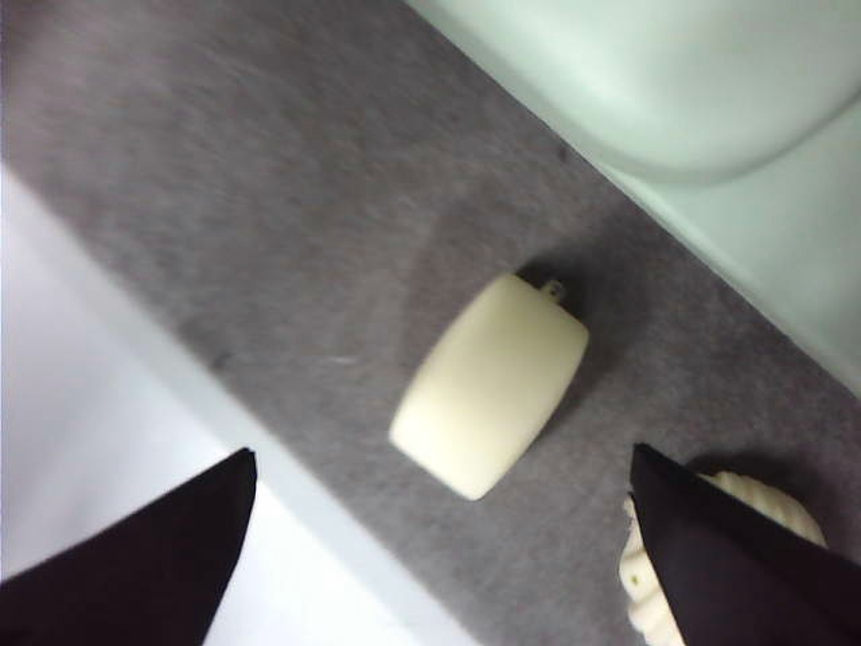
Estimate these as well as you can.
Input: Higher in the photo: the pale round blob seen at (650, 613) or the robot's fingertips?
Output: The robot's fingertips
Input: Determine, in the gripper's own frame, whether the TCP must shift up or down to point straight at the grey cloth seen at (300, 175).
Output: Up
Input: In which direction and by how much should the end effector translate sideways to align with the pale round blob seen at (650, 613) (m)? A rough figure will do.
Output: 0.06 m to the right
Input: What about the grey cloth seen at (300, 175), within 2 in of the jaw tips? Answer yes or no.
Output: No
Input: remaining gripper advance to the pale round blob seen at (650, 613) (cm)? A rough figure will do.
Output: Around 3 cm
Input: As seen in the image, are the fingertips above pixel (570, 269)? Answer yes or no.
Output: No
